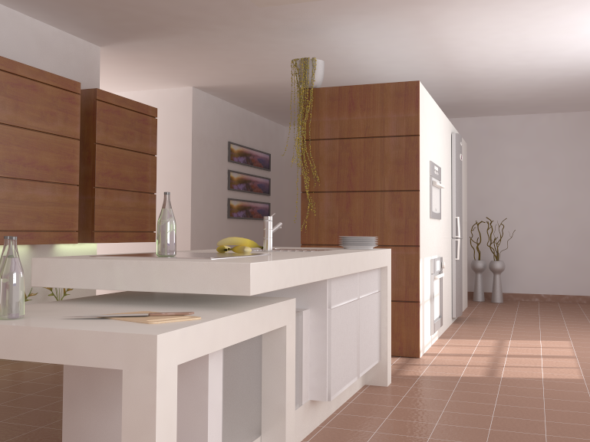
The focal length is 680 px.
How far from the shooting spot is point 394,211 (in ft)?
16.3

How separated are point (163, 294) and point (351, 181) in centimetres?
265

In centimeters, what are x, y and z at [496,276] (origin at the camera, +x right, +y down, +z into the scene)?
(261, 72, 888)

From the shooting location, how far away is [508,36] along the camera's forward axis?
5528 millimetres

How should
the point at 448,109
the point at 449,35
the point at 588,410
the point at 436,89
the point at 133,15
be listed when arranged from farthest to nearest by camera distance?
the point at 448,109, the point at 436,89, the point at 449,35, the point at 133,15, the point at 588,410

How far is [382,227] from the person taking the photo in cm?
499

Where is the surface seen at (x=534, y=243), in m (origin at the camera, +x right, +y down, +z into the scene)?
(3.17, 0.29, 9.10)

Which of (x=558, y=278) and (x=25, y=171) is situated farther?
(x=558, y=278)

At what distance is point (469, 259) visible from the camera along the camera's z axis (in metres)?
9.37

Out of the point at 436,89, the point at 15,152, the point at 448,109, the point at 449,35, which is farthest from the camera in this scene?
the point at 448,109

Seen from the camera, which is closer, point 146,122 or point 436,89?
point 146,122

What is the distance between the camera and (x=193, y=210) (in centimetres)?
750

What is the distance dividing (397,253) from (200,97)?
3636 mm

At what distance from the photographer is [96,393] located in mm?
2234

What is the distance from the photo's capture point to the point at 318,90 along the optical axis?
518cm

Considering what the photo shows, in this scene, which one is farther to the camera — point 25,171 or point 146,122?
point 146,122

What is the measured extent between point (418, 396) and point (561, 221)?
19.8 ft

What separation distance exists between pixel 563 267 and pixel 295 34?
17.7 feet

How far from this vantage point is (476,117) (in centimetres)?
937

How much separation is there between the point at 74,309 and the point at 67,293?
352cm

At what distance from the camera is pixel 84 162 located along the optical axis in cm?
524

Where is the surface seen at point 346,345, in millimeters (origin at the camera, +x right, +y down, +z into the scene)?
(244, 591, 3260)

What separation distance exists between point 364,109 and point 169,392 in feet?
12.1
